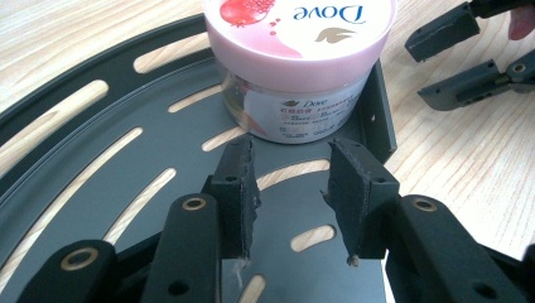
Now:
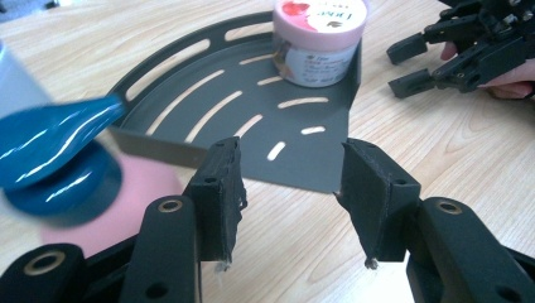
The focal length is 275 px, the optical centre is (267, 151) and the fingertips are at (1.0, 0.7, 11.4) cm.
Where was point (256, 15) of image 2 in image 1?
[182, 24]
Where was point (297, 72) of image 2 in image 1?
[269, 126]
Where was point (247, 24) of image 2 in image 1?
[171, 41]
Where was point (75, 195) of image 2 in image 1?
out of view
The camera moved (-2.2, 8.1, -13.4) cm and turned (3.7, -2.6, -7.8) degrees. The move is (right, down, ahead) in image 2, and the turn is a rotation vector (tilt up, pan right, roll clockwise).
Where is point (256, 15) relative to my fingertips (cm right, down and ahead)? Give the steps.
Same point in image 1: (182, 24)
Lens distortion: small
With the camera's turn undone = (182, 24) rotated by (-3.7, 2.6, 7.8) degrees = (214, 37)
Parallax in x = 214 - 256 = -42 px
Pixels from centre = 214 - 267 = -53 px
Depth = (focal length * move right - pixels from centre * move ahead) / parallax = (275 * (-2.2) - (-53) * (-13.4)) / (-42) = (-605 - 710.2) / (-42) = -1315.2 / (-42) = 31.3 cm
Right of the camera = (x - centre x) * depth / focal length = (256 - 267) * 31.3 / 275 = -1.3 cm
Down from the camera = (y - centre y) * depth / focal length = (15 - 151) * 31.3 / 275 = -15.5 cm
From the fingertips = (right, down, depth) - fingertips = (-1.3, -15.5, 31.3) - (1.0, 0.7, 11.4) = (-2.3, -16.2, 19.9) cm
Between the fingers? no
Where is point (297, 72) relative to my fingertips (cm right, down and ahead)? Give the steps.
Same point in image 1: (269, 126)
Lens distortion: small
With the camera's turn undone = (269, 126) rotated by (-3.7, 2.6, 7.8) degrees = (284, 145)
Parallax in y = 145 - 72 = 73 px
Pixels from centre = 145 - 151 = -6 px
Depth = (focal length * move down - pixels from centre * move ahead) / parallax = (275 * 8.1 - (-6) * (-13.4)) / 73 = (2227.5 - 80.4) / 73 = 2147.1 / 73 = 29.4 cm
Right of the camera = (x - centre x) * depth / focal length = (297 - 267) * 29.4 / 275 = 3.2 cm
Down from the camera = (y - centre y) * depth / focal length = (72 - 151) * 29.4 / 275 = -8.4 cm
From the fingertips = (right, down, depth) - fingertips = (3.2, -8.4, 29.4) - (1.0, 0.7, 11.4) = (2.2, -9.1, 18.0) cm
Between the fingers? no
